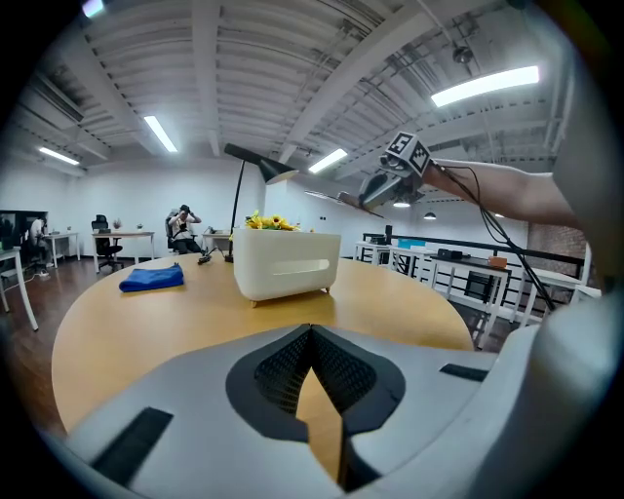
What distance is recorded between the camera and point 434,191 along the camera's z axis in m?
3.434

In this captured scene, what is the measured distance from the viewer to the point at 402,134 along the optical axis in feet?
0.692

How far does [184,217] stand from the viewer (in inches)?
78.29

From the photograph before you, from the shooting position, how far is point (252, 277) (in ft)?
0.730
